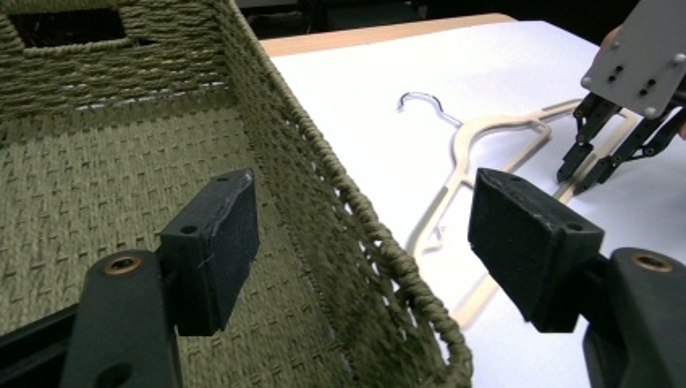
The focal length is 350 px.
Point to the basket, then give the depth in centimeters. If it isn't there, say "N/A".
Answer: (340, 201), 16 cm
